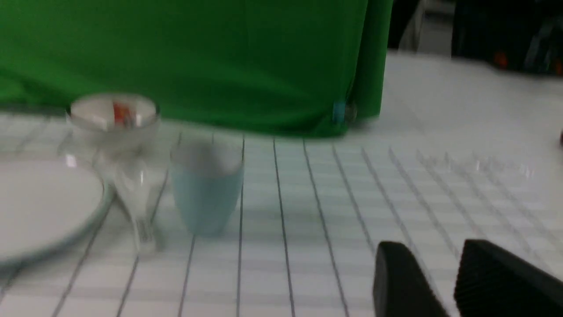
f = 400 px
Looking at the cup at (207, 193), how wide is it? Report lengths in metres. 0.067 metres
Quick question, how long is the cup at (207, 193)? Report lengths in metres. 0.101 metres
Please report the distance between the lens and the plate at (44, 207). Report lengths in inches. 16.2 inches
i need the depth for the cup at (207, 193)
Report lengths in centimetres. 37.9 centimetres
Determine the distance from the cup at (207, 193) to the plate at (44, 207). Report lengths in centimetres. 17.8 centimetres
